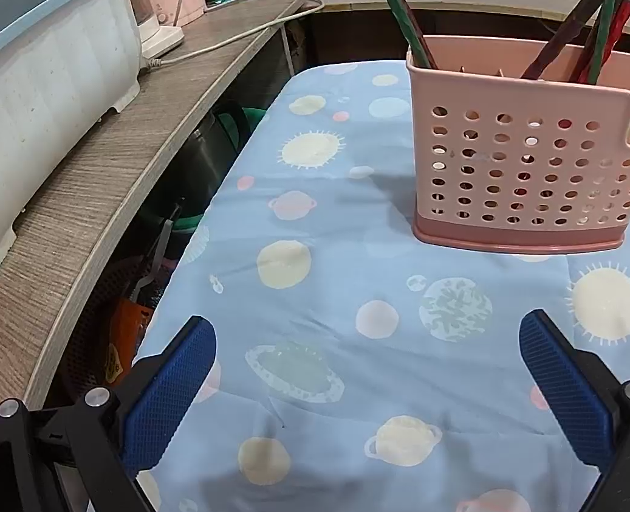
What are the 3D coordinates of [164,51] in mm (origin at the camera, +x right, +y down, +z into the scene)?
(-246, -303, 485)

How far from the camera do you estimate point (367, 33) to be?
72.0 cm

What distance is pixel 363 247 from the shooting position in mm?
297

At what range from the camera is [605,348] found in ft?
0.648

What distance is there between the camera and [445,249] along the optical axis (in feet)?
0.917

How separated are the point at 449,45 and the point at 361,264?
0.174 m

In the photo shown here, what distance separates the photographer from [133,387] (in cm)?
8.1

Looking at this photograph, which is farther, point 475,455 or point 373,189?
point 373,189

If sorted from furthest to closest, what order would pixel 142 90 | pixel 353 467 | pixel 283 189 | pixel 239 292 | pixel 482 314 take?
pixel 142 90 > pixel 283 189 > pixel 239 292 > pixel 482 314 > pixel 353 467

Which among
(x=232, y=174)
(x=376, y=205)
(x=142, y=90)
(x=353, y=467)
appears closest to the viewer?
(x=353, y=467)

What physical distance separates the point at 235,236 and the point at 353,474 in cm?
22.0

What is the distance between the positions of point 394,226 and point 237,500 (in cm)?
24.2

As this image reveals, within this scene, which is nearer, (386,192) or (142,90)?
(386,192)

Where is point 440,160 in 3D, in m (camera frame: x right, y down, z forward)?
(0.080, -0.060, 0.223)

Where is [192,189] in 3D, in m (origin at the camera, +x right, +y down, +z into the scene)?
(-0.212, -0.108, 0.608)

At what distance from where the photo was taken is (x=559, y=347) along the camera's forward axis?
8.2 centimetres

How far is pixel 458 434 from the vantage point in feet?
0.657

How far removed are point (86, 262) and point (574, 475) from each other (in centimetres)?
37.2

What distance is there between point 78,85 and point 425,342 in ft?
1.334

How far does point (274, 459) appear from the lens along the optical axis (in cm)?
21.6

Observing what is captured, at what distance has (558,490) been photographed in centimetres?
15.9

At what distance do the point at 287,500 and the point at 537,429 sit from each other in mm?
160

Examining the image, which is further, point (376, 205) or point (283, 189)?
point (283, 189)
